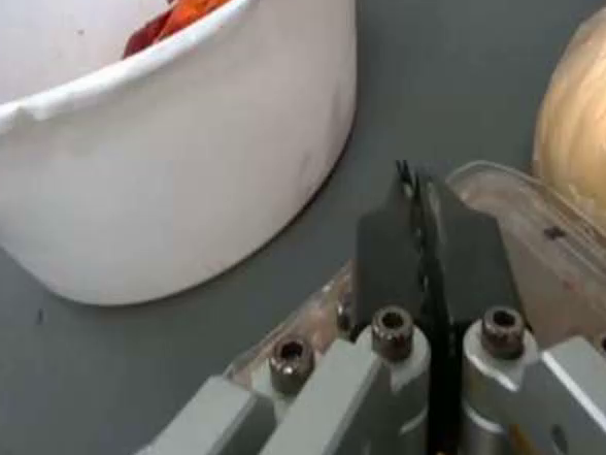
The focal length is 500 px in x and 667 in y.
### How far is it from pixel [159, 278] over to pixel [181, 437] (millimeters)? Tell me briefly.
Around 143 millimeters, point to point.

### Tell me the distance from the viewpoint to pixel [63, 415]. Use millimeters. Answer in a sentence.
It's roughly 213 millimeters from the lens.

### Is pixel [153, 130] nearer to the point the photo was taken from than pixel [159, 278]?
yes

### Estimate how far pixel [354, 179] lies from pixel [153, 130] in the physical scene. Use millimeters. Tell me briefly.
Just about 104 millimeters.

### Estimate the camera's range to pixel [537, 382]. Use millimeters. Tell me briefly.
77 millimeters from the camera.

